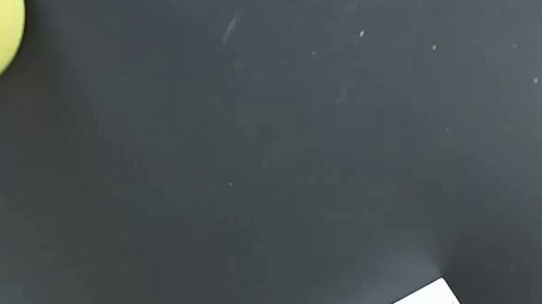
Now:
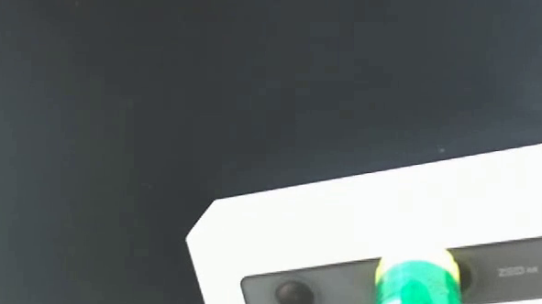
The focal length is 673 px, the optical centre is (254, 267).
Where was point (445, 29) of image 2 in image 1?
[320, 245]
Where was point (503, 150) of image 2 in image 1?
[394, 300]
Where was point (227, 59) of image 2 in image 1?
out of view
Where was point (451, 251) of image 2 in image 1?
out of view
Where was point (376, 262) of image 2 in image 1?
out of view
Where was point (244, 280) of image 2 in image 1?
out of view
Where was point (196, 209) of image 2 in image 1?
out of view
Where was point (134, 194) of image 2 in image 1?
out of view
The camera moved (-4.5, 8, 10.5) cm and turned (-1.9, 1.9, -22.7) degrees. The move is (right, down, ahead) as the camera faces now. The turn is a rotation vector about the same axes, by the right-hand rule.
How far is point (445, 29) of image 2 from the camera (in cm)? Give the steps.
In image 1: (320, 245)
Lens distortion: small
Corrected for the turn = (320, 245) rotated by (1.9, -1.9, 22.7) degrees = (306, 246)
Shift in y = 246 - 29 = 217 px
Pixels from centre = 246 - 267 = -21 px
Depth = (focal length · move down - pixels from centre · move ahead) / shift = (673 · 8 - (-21) · 10.5) / 217 = (5384 - (-220.5)) / 217 = 5604.5 / 217 = 25.8 cm
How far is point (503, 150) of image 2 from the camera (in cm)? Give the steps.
In image 1: (394, 300)
Lens distortion: small
Corrected for the turn = (394, 300) rotated by (1.9, -1.9, 22.7) degrees = (352, 325)
Shift in y = 325 - 150 = 175 px
Pixels from centre = 325 - 267 = 58 px
Depth = (focal length · move down - pixels from centre · move ahead) / shift = (673 · 8 - 58 · 10.5) / 175 = (5384 - 609) / 175 = 4775 / 175 = 27.3 cm
